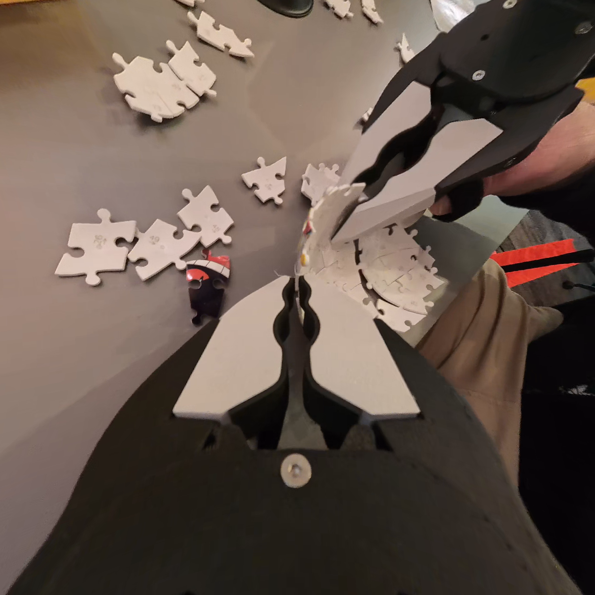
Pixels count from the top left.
Operator: Where along the depth axis is the grey table located at (64, 354), counting from the camera? No need to be exact.
Robot: 116 millimetres
Operator: The point at (379, 199) to the grey table located at (64, 354), how far? No need to be exact.
Robot: 181 millimetres
Operator: Which of the point at (52, 99) and the point at (534, 205) is at the front, depth-wise?
Robot: the point at (52, 99)
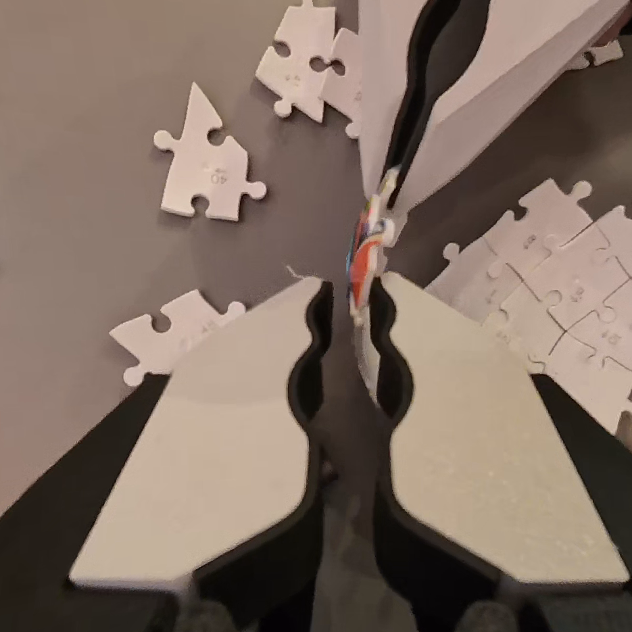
Operator: Where along the depth axis is the point at (530, 439), counting from the camera? No need to be exact.
Robot: 79 millimetres
Operator: The point at (245, 259) to the point at (468, 426), how far? No need to be exact.
Robot: 110 millimetres
Operator: Which of the point at (487, 518) and the point at (305, 395) is at the front, depth-wise?
Robot: the point at (487, 518)
